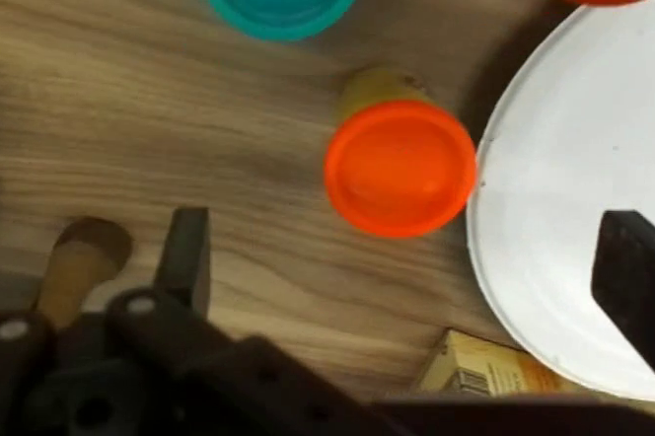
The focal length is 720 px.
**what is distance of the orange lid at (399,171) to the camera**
23.0 cm

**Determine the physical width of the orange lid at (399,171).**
4.7 cm

